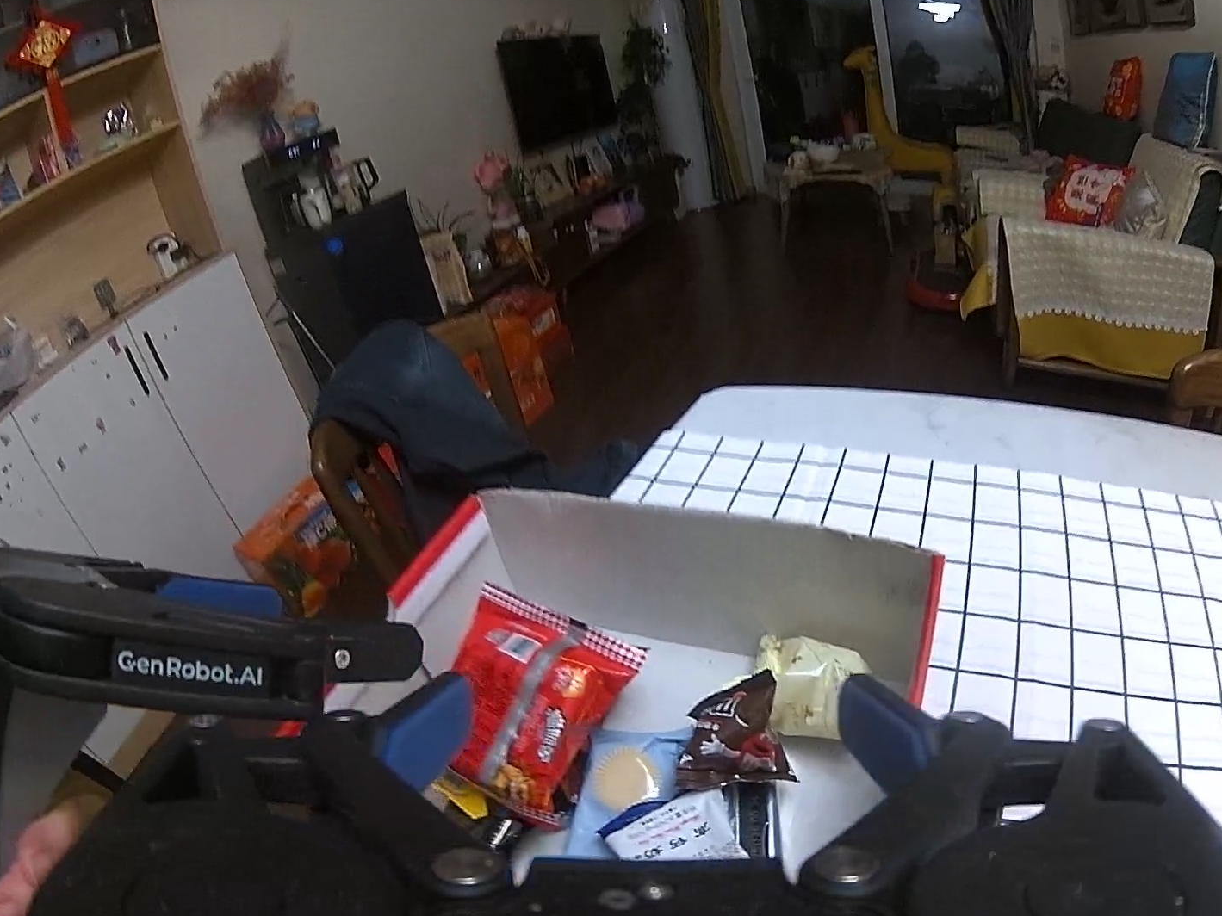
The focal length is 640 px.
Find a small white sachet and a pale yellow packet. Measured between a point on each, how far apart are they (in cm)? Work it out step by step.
Small white sachet: pixel (677, 838), depth ≈ 27.1 cm
Pale yellow packet: pixel (806, 678), depth ≈ 31.2 cm
Difference across the image ≈ 9.3 cm
Depth difference = 31.2 − 27.1 = 4.1 cm
Total distance = √(difference across the image² + depth difference²) = √(9.3² + 4.1²) = 10.2 cm
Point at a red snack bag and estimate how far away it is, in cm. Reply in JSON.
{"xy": [535, 704], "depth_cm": 29.8}
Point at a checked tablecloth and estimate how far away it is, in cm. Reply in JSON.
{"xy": [1146, 601], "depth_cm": 34.9}
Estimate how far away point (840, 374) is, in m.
2.061
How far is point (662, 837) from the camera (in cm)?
27.3
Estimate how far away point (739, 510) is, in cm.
50.5
